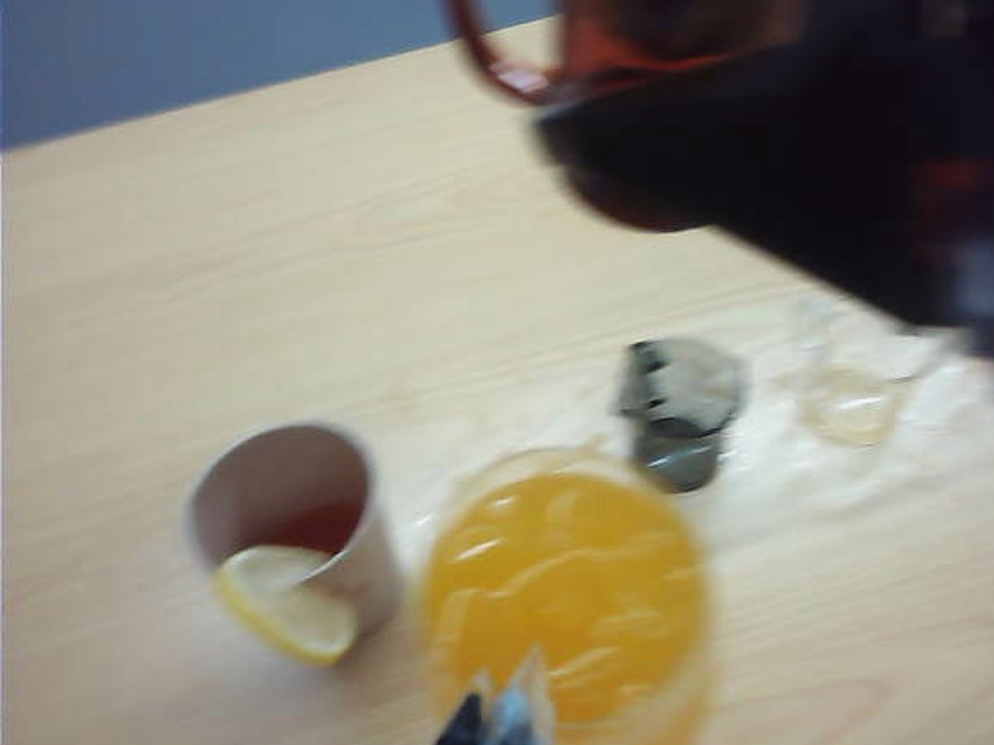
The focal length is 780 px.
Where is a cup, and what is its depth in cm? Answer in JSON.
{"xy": [296, 486], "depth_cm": 35.0}
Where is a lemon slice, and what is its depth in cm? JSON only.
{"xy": [312, 623], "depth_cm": 28.0}
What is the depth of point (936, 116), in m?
0.112
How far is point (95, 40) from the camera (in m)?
0.566
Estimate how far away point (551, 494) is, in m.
0.189
